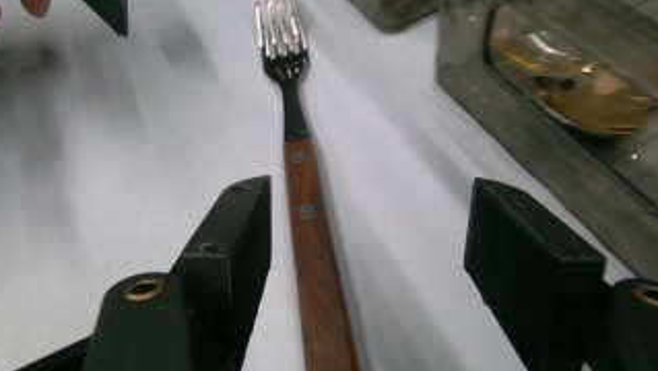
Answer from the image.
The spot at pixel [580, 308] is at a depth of 7.1 cm.
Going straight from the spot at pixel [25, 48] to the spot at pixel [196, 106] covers 14.2 cm.
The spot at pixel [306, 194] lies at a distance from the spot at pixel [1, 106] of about 19.6 cm.
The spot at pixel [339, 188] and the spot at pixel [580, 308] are 11.8 cm apart.
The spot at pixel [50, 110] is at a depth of 23.9 cm.
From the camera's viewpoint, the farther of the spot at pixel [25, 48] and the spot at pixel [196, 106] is the spot at pixel [25, 48].
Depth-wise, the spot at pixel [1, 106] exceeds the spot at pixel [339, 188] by 6.4 cm.
